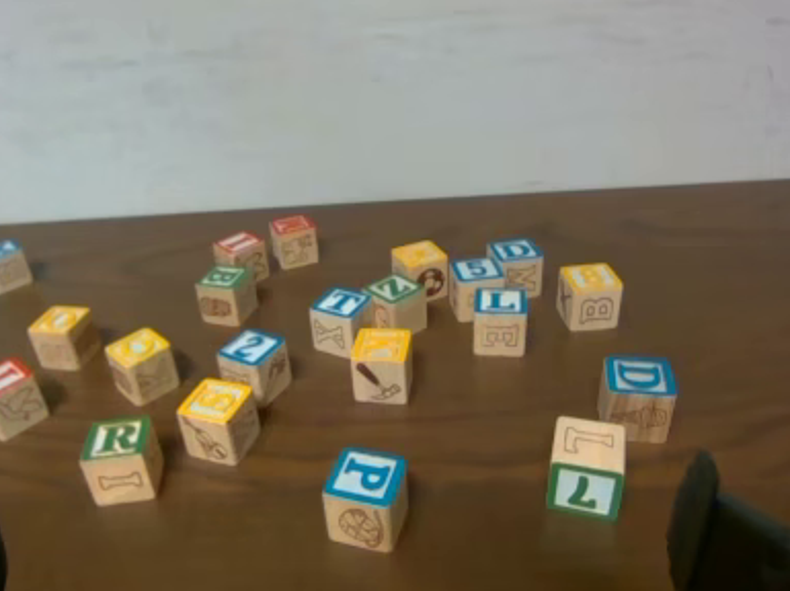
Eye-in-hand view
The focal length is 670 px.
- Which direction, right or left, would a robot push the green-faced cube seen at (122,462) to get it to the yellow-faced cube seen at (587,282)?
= right
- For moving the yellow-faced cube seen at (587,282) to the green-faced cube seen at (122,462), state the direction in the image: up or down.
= down
